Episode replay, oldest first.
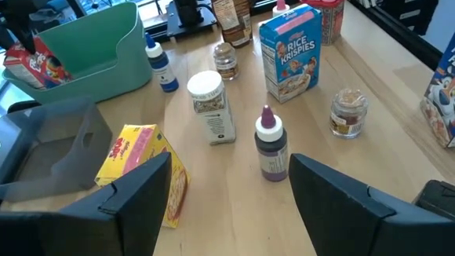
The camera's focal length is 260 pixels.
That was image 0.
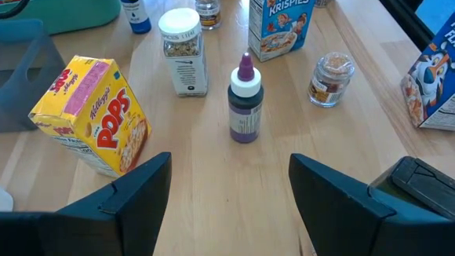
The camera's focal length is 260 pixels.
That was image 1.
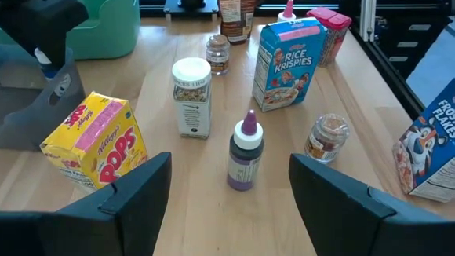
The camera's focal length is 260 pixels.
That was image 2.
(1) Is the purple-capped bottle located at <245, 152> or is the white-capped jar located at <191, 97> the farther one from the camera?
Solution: white-capped jar
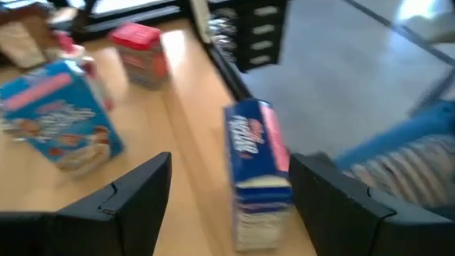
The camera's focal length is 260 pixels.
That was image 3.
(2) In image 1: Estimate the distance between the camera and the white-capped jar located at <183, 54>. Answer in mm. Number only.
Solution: 287
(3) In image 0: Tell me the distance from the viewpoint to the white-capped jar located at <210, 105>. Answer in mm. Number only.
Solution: 326
